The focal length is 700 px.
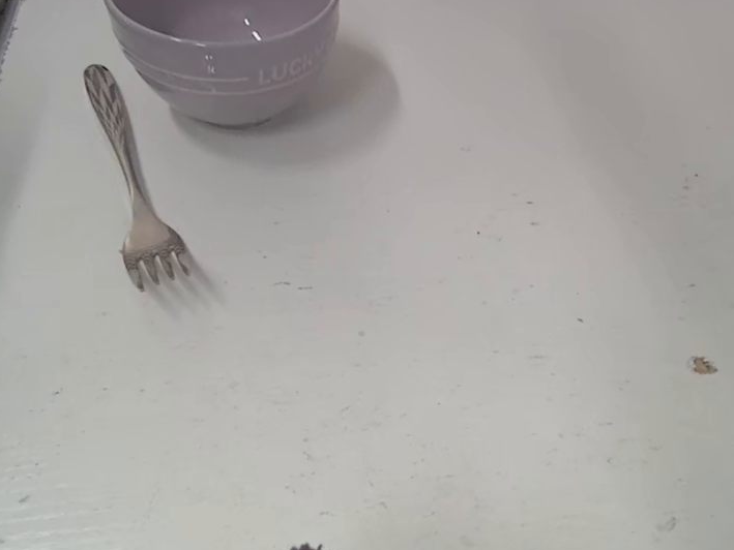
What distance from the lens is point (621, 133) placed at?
0.401 m

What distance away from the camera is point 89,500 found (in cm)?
23.8

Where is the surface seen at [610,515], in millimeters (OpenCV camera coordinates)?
(89, 82, 250)

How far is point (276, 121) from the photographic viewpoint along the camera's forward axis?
38.4 cm

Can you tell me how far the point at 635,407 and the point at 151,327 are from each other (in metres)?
0.200

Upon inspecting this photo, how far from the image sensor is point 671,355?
0.984 feet

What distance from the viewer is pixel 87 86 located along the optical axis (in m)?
0.390

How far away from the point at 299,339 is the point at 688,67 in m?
0.323

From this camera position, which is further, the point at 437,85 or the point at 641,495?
the point at 437,85

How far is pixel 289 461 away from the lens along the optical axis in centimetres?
25.4

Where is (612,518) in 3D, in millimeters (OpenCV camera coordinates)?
(89, 83, 249)

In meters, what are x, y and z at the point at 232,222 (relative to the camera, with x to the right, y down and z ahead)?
(-0.063, -0.022, 0.332)

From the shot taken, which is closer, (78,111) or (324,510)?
(324,510)

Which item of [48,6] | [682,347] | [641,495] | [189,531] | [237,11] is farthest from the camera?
[48,6]

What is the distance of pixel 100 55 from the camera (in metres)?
0.414

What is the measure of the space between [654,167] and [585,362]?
14.1 cm

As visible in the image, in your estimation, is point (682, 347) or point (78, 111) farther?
point (78, 111)

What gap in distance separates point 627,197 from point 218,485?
0.818 feet

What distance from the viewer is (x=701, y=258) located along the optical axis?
1.112ft

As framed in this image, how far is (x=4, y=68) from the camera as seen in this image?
40.1 centimetres

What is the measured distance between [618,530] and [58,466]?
201mm

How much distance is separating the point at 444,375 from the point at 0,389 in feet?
0.569

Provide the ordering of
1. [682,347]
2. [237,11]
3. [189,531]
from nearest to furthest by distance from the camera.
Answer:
[189,531], [682,347], [237,11]
